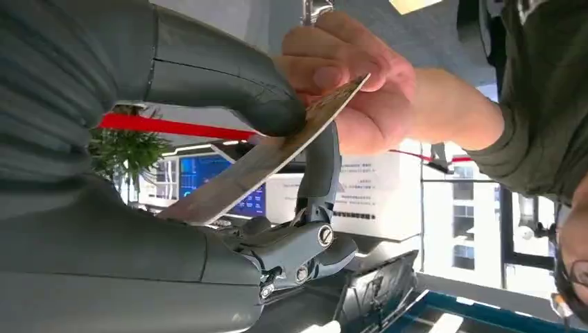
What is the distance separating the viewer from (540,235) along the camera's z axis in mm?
1507

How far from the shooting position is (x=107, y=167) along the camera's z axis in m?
2.651

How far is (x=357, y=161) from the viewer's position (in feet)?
17.516

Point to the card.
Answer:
(277, 156)
